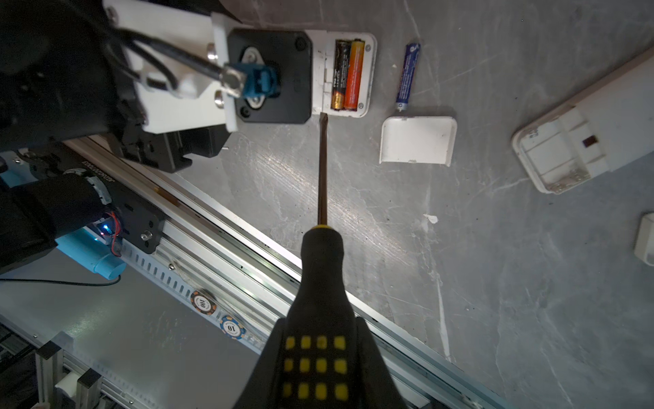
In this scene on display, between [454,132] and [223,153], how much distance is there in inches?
8.59

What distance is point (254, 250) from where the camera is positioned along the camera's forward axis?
29.1 cm

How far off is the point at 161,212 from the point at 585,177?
16.38 inches

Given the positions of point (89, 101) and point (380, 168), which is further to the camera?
point (380, 168)

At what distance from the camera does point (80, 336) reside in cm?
46.8

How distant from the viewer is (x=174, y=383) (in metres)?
0.44

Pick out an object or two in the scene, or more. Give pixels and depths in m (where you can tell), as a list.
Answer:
- blue battery [407,74]: 0.173 m
- black-and-yellow screwdriver [322,248]

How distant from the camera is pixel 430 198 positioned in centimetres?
20.8

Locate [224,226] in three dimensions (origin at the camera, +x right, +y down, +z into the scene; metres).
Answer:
(-0.119, 0.033, 0.288)

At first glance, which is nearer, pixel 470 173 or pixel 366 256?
pixel 470 173

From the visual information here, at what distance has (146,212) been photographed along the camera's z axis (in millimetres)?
290

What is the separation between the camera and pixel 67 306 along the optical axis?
44.0 cm

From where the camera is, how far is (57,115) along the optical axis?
0.10m

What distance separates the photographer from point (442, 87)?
17.7 centimetres

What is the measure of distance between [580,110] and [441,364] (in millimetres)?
268

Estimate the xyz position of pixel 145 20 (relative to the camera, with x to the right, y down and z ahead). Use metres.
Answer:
(-0.079, -0.076, 0.104)

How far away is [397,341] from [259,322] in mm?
184

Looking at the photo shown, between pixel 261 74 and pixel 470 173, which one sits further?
pixel 470 173
